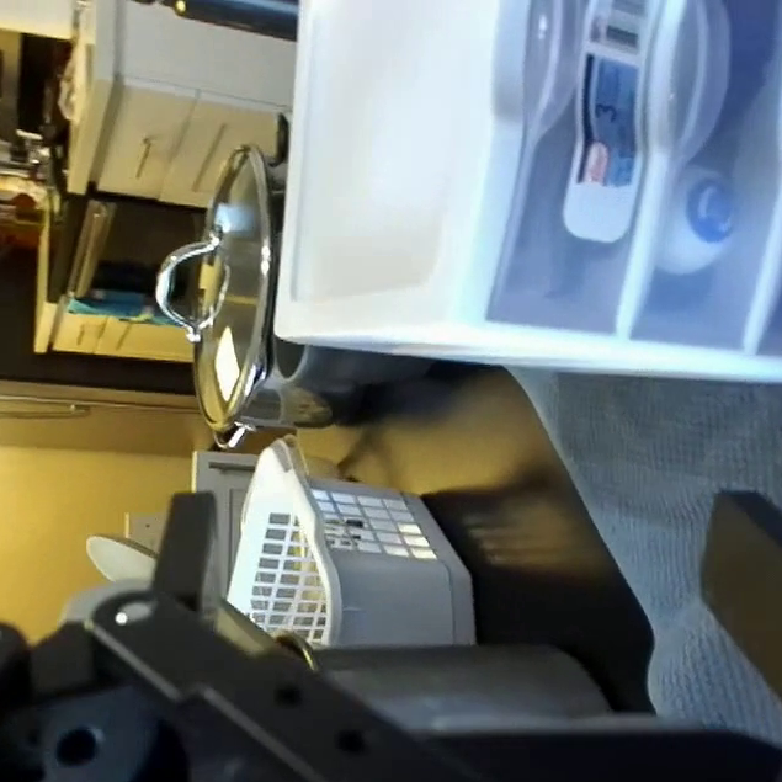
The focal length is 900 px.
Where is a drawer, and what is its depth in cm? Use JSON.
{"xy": [153, 108], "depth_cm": 184.6}
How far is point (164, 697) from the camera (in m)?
0.099
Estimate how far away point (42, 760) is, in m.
0.112
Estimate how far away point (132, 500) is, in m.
3.512
